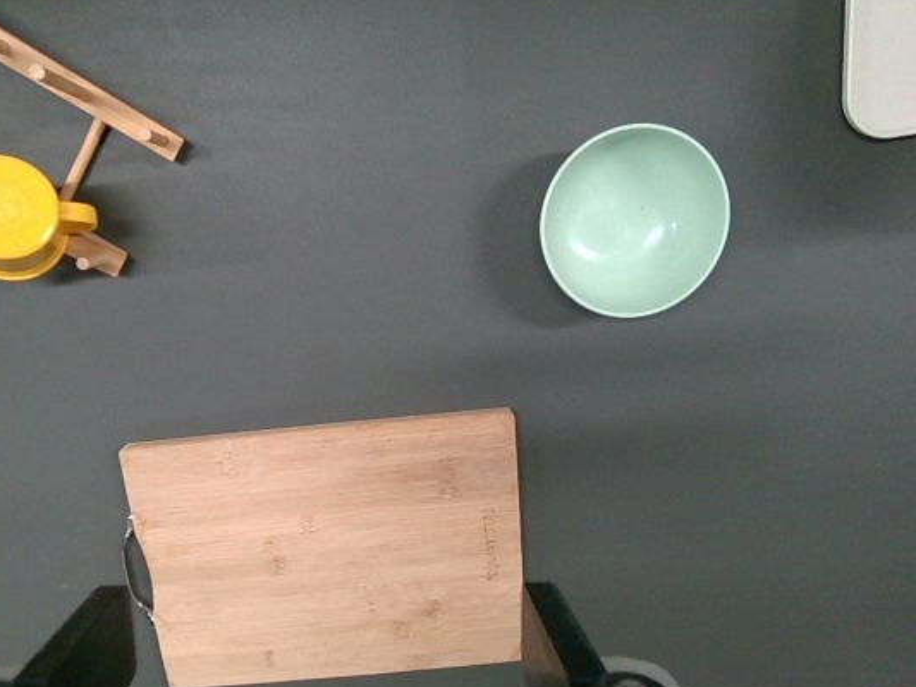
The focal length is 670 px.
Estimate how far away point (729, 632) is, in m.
0.61
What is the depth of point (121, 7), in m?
0.49
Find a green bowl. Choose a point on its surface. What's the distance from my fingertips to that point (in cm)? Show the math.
Where the fingertips would meet: at (329, 626), depth ~ 16.4 cm
Green bowl: at (635, 208), depth ~ 50.8 cm
Forward = object depth - fingertip depth = 50.8 - 16.4 = 34.4 cm
Right of the fingertips ~ 21.2 cm
Down from the fingertips ~ -19.0 cm
Straight-line distance = sqrt(forward**2 + right**2 + down**2) = sqrt(34.4**2 + 21.2**2 + (-19.0)**2) = 44.7 cm
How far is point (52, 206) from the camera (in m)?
0.43
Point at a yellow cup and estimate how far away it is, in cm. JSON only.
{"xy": [9, 222], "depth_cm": 42.0}
